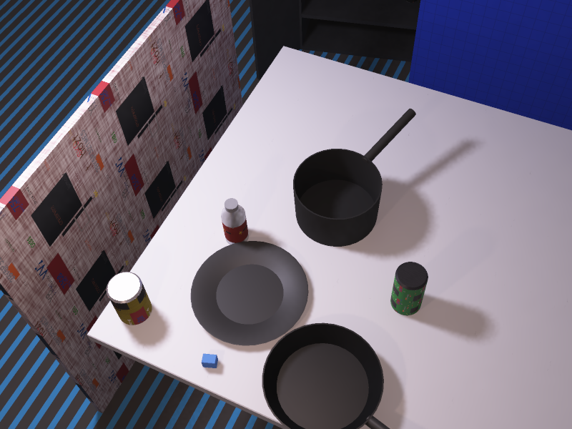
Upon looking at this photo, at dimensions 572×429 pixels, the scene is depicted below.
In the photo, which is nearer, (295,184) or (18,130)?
(295,184)

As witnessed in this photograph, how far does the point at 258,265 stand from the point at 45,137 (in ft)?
5.10

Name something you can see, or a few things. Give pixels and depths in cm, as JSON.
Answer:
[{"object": "plate", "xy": [249, 293], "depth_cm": 150.7}]

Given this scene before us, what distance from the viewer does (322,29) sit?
9.899ft

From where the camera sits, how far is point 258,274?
1.53 m

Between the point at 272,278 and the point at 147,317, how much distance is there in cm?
28.5

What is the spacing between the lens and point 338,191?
1.66m

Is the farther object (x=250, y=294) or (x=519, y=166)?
(x=519, y=166)

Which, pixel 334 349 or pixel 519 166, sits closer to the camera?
pixel 334 349

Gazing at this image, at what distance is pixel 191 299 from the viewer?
1.49 metres

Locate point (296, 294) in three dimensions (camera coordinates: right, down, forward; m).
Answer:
(0.023, 0.174, 1.493)

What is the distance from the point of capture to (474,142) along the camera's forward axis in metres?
1.73

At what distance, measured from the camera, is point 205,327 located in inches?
57.10

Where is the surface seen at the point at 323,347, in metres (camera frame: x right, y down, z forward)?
(0.078, 0.277, 1.428)

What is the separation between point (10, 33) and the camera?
3.11m

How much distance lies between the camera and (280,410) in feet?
4.41

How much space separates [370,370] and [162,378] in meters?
0.96

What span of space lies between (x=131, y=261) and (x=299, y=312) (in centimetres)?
65.8
